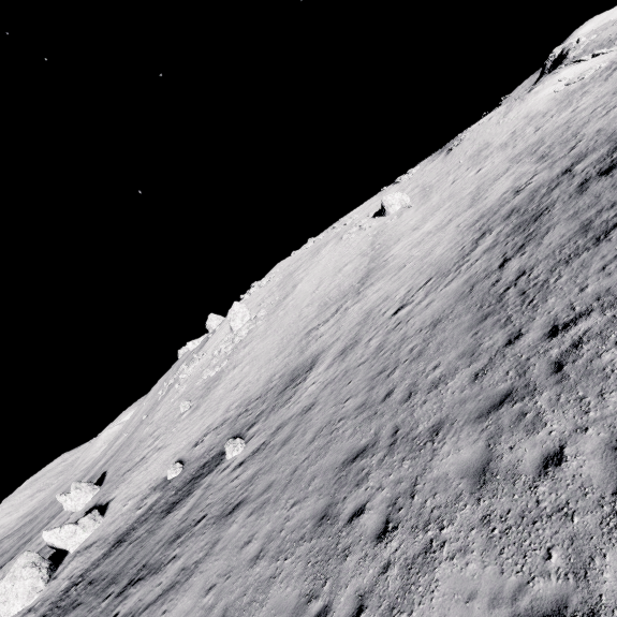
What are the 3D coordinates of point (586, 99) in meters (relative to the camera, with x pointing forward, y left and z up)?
(27.27, -22.65, 17.08)

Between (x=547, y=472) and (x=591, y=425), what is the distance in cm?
106

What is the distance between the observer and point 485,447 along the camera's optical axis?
6701 millimetres

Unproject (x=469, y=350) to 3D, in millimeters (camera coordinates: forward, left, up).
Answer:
(9992, -4656, -1203)

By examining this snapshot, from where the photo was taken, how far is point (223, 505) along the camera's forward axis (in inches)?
520

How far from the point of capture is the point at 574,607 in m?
3.98

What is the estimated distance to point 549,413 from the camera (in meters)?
6.30

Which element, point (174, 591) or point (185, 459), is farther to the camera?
point (185, 459)

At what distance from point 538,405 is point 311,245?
4765 centimetres

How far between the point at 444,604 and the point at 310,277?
36.7 metres

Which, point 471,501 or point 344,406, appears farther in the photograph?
point 344,406

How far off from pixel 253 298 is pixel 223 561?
1653 inches

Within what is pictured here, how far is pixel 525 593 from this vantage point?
14.5 feet

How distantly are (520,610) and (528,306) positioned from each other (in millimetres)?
7489

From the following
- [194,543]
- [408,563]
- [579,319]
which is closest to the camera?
[408,563]

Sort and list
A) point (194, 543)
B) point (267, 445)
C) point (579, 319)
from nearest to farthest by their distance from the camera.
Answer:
point (579, 319), point (194, 543), point (267, 445)

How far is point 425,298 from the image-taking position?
1640cm

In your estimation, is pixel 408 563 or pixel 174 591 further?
pixel 174 591

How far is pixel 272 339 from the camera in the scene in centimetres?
3281

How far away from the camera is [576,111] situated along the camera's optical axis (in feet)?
86.0

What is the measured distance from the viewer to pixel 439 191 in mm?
35548

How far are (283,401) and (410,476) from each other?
38.8ft

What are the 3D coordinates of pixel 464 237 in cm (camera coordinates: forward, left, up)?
(2010, -917, 420)
